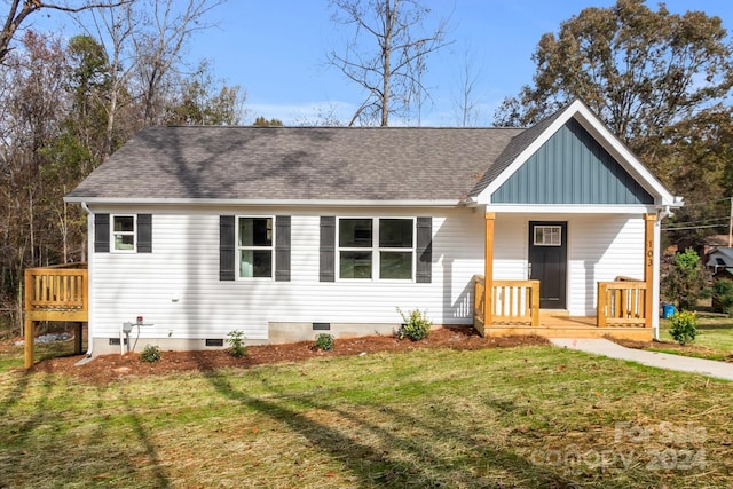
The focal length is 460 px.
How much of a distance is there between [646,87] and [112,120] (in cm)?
2909

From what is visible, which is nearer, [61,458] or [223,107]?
[61,458]

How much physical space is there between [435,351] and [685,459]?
532 cm

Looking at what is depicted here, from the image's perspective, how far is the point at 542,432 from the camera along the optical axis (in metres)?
4.77

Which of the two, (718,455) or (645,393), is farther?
(645,393)

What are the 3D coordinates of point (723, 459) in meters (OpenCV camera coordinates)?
(3.09, 1.86, 3.99)

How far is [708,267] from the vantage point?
30859mm

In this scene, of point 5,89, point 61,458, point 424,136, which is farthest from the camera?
point 5,89

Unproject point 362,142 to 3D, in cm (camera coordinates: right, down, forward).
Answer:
(-11, -284, 1283)

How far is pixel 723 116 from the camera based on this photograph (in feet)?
85.7

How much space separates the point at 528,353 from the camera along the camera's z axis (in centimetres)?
823

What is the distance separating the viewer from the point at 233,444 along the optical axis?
5191 mm

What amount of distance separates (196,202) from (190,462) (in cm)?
649

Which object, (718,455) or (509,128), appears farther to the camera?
(509,128)

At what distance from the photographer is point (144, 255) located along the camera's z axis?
34.2 feet

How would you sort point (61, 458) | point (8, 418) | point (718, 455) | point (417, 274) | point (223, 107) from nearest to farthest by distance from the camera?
point (718, 455), point (61, 458), point (8, 418), point (417, 274), point (223, 107)

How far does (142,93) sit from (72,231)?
832 centimetres

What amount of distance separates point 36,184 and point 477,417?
16564mm

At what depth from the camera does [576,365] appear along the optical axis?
23.5 feet

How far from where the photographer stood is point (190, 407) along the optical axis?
7000 mm

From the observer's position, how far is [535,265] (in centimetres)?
1081

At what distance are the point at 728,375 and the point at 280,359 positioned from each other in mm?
7587

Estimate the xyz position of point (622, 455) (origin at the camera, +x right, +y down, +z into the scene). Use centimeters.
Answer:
(231, 191, 417)
